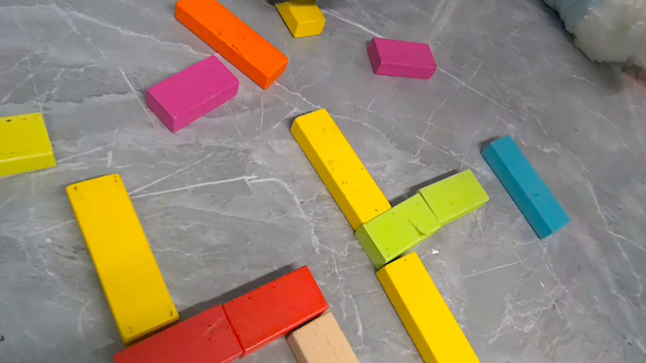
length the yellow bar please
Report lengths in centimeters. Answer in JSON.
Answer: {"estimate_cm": 9.1}
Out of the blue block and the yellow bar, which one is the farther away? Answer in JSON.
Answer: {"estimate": "blue block"}
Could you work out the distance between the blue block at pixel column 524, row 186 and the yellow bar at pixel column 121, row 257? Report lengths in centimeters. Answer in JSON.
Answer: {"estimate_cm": 32.0}
